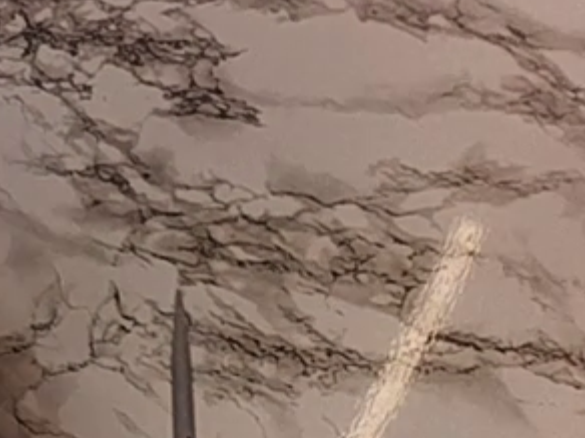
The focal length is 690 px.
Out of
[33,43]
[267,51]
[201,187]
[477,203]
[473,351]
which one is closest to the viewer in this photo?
[473,351]

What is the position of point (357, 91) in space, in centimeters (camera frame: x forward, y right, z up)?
(42.6, 4.1, 7.9)

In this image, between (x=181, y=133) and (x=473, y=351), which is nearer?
(x=473, y=351)

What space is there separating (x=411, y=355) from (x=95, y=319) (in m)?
0.184

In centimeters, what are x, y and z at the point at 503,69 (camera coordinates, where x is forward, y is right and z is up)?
(41.9, 13.5, 9.3)

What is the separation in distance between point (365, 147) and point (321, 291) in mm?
91

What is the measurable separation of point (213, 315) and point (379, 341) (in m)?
0.094

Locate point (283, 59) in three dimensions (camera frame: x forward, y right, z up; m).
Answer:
(0.440, -0.004, 0.103)

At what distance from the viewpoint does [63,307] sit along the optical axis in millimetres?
399

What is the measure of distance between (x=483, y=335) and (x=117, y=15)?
1.083 ft

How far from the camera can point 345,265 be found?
388 mm

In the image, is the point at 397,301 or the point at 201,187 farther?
the point at 201,187

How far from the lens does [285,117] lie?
42.6 cm

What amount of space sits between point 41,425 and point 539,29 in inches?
15.67

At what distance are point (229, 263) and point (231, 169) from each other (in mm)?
59

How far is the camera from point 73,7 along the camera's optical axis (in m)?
0.483

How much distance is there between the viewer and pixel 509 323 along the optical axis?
1.196ft

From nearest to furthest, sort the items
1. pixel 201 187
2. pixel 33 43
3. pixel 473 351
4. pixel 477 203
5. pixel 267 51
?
pixel 473 351
pixel 477 203
pixel 201 187
pixel 267 51
pixel 33 43

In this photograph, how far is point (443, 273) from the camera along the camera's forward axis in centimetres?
37.9

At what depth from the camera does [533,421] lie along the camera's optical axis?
13.56 inches

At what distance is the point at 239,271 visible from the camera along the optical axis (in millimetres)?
394

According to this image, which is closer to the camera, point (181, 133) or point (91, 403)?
point (91, 403)

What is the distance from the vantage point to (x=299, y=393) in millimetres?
366
